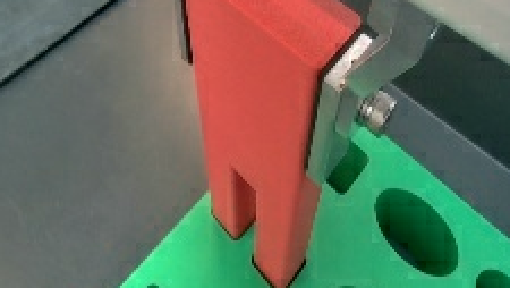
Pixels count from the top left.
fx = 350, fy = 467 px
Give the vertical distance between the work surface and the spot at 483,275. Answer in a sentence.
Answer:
It's 44mm up.
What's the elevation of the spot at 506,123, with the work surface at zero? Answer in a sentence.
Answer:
Its height is 27mm.
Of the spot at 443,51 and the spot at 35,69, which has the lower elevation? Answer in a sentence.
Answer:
It's the spot at 35,69.
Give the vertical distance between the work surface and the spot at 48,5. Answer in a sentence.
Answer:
Its height is 23mm.
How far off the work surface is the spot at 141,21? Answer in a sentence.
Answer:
Its height is 0mm.
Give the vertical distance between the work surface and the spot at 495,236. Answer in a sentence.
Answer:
Its height is 50mm.
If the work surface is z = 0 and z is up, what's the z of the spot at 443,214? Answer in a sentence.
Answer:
Its height is 49mm.
